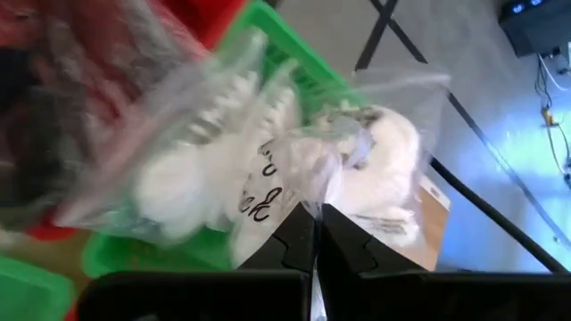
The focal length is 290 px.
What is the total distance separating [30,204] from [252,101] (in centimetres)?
9.2

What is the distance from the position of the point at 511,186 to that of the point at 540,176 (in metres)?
0.669

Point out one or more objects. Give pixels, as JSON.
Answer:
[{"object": "clear sachet", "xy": [241, 169]}]

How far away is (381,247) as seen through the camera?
0.069 meters

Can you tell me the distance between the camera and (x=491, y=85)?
2.366m

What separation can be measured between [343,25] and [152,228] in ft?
5.213

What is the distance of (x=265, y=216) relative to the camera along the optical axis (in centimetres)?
11.6

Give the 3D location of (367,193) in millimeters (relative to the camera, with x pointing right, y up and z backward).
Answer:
(36, -14, -129)

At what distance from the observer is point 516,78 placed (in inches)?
104.32

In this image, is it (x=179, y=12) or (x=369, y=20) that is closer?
(x=179, y=12)

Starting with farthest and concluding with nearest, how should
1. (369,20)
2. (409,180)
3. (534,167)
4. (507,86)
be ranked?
(534,167) → (507,86) → (369,20) → (409,180)

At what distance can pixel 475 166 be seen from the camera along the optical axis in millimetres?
2129

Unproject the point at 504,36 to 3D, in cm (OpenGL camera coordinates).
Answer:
(197.4, 113.0, -258.9)

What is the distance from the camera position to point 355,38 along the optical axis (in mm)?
1524

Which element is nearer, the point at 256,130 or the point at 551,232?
the point at 256,130

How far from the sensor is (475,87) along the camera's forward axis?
221.0 cm

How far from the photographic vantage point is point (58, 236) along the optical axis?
0.104 m

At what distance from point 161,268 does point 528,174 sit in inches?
133.43
